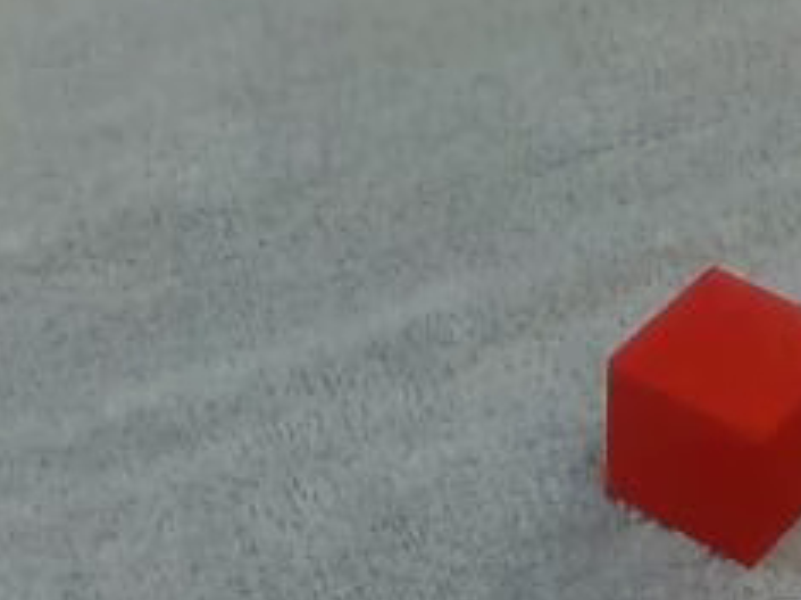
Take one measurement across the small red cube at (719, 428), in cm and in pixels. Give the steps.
Actual size ≈ 5.2 cm
Edge pixels: (671, 527), (783, 301)
Size in pixels = √((783 - 671)² + (527 - 301)²) = 252 px
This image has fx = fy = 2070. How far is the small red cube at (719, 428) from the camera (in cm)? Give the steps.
Distance from the camera = focal length · actual size / size in pixels = 2070 · 5.2 / 252 = 42.7 cm
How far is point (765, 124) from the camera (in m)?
0.542
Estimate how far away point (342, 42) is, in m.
0.574
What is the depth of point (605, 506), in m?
0.442
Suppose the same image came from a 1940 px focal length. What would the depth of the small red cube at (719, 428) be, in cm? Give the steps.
Distance from the camera = focal length · actual size / size in pixels = 1940 · 5.2 / 252 = 40.0 cm
